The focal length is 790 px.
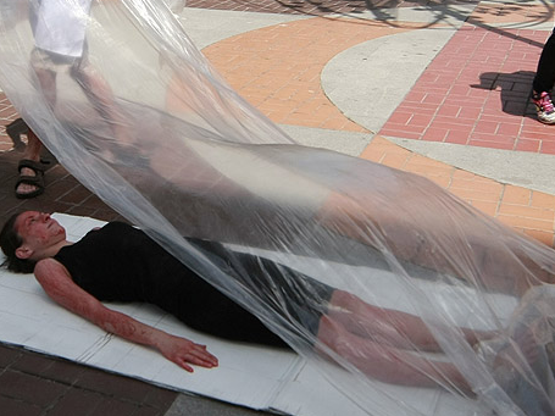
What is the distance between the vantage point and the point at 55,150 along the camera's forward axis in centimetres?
330

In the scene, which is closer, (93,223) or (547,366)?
(547,366)

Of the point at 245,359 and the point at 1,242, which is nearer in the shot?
the point at 245,359

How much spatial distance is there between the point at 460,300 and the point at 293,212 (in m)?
0.70

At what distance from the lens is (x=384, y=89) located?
5.47 m

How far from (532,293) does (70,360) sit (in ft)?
5.04

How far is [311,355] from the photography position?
2.50 meters

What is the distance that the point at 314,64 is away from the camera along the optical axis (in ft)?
19.9

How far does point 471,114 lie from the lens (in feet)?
16.4

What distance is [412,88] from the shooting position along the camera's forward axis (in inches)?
216

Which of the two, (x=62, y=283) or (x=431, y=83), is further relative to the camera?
(x=431, y=83)

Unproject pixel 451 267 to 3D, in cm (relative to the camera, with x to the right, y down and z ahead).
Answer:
(58, 20, 257)

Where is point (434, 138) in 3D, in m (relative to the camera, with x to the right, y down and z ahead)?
(0.94, -0.41, 4.61)

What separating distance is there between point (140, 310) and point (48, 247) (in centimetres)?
48

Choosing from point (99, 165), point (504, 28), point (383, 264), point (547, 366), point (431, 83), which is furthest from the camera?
point (504, 28)

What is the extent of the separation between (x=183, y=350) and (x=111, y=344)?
0.29 meters

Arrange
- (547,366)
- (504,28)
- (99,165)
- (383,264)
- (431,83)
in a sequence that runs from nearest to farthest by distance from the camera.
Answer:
(547,366) < (383,264) < (99,165) < (431,83) < (504,28)

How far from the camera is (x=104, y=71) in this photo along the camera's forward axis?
3.59 m

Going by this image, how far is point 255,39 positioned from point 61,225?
370cm

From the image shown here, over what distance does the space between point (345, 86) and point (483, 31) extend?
2.19 metres

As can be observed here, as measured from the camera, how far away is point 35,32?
3.55 m

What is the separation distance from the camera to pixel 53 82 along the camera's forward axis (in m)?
3.53

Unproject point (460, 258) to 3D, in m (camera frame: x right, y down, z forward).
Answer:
(0.61, 0.17, 2.60)
